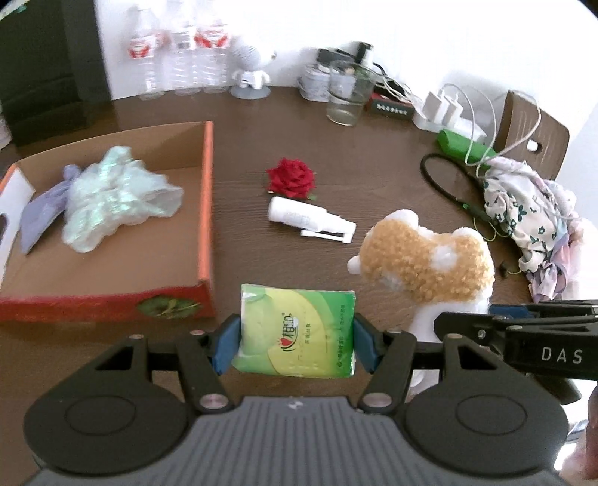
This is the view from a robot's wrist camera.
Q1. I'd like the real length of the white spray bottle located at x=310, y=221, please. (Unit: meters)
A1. 0.10 m

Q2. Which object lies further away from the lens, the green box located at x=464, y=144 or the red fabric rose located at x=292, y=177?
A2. the green box

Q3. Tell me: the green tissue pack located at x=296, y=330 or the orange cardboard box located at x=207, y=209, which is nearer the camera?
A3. the green tissue pack

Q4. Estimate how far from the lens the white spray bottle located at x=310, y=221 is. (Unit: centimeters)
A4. 31 cm

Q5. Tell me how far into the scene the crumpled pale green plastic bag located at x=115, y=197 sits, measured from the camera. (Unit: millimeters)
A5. 256 mm

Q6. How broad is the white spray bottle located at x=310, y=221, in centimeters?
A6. 4 cm

